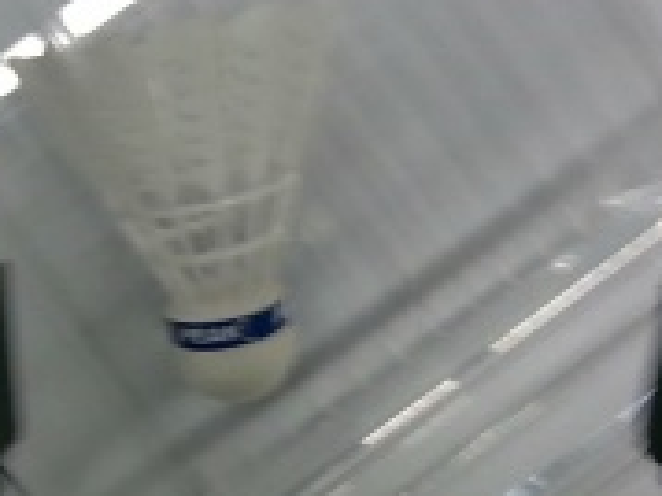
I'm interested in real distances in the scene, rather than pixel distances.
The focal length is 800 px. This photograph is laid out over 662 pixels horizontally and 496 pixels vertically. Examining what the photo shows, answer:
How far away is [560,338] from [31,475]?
5.02 inches

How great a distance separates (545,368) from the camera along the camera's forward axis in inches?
7.55

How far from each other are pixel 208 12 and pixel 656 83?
0.342ft

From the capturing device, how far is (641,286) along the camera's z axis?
19.4 centimetres

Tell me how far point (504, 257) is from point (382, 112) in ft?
0.144

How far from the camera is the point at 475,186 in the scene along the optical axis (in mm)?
190

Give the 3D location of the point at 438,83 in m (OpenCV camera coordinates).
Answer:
(0.024, -0.037, 0.188)

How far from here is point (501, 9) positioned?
7.47 inches

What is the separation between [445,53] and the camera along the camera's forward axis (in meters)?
0.188

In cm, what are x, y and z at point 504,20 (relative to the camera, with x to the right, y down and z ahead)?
(3.9, -5.2, 19.0)

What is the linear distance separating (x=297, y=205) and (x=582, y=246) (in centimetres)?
6.7

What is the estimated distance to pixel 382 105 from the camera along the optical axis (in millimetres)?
187

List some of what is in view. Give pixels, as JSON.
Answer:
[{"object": "white shuttlecock", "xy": [223, 220]}]

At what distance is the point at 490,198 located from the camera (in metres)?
0.190

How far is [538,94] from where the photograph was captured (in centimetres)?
19.1
